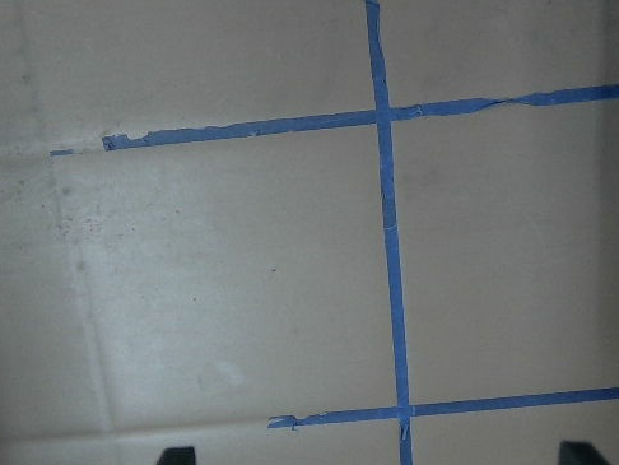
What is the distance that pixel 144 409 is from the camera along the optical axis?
0.49 meters

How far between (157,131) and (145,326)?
15.4cm

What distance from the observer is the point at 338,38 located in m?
0.42

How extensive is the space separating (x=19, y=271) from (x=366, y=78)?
1.002 ft

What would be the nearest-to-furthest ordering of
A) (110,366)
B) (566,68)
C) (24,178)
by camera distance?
(566,68), (24,178), (110,366)

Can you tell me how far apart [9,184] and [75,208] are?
5.2 centimetres

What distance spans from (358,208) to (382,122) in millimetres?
66

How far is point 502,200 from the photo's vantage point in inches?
17.22

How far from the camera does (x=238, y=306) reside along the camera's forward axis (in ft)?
1.53

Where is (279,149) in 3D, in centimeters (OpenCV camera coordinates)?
(-2.2, -6.1, 43.7)

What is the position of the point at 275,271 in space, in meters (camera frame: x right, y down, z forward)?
(-0.026, 0.031, 0.458)

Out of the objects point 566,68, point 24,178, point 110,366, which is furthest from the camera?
point 110,366

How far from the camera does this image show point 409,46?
417mm

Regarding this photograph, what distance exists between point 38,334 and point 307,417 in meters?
0.23

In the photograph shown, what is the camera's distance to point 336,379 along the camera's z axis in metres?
0.47

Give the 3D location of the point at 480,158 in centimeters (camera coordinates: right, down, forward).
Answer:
(12.7, -5.5, 43.1)

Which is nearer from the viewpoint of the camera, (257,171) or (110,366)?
(257,171)

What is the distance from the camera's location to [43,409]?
1.619 ft

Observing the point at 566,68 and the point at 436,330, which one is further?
the point at 436,330

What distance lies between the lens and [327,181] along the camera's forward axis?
441mm

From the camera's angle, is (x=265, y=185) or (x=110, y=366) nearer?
(x=265, y=185)

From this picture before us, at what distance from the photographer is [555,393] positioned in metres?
0.47

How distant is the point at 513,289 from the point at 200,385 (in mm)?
262
